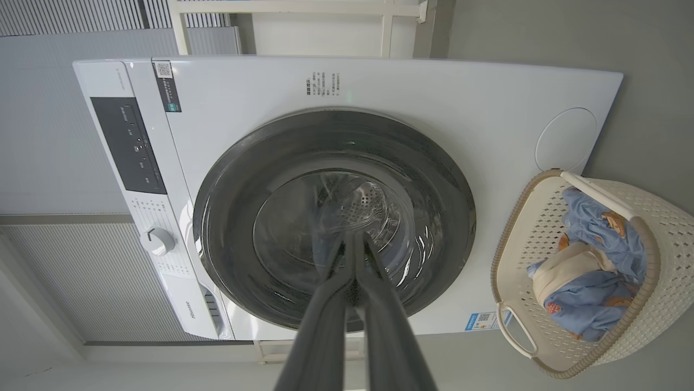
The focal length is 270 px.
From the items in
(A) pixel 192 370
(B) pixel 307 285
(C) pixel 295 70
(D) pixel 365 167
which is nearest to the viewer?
(C) pixel 295 70

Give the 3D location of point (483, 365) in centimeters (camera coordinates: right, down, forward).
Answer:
(40.2, 49.9, 76.6)

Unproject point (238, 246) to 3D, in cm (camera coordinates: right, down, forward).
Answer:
(-18.7, 9.1, 46.9)

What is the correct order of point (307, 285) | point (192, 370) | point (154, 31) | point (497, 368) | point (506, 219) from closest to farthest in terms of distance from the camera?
point (506, 219) → point (307, 285) → point (497, 368) → point (154, 31) → point (192, 370)

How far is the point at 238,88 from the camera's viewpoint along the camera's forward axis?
1.187 feet

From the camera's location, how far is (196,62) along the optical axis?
34.6cm

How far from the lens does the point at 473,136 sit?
40.6 centimetres

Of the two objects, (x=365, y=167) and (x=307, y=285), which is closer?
(x=365, y=167)

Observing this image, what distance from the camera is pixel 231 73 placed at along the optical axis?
0.352 meters

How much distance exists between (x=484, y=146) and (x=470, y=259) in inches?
9.06

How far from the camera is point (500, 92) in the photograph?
378mm

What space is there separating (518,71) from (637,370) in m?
0.471

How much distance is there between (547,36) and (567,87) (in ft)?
0.817

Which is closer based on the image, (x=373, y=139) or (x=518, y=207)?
(x=373, y=139)

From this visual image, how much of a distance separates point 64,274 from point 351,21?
2543 millimetres

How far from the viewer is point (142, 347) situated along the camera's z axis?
2005 millimetres

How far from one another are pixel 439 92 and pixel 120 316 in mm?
2700

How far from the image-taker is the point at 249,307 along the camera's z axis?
0.506 metres

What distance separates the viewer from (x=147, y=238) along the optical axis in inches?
17.87

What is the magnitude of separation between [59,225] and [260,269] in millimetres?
2104

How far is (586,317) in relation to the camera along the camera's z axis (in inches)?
13.70

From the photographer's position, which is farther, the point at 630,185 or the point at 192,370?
the point at 192,370

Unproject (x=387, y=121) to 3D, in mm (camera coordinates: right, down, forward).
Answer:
(55, -94, 347)
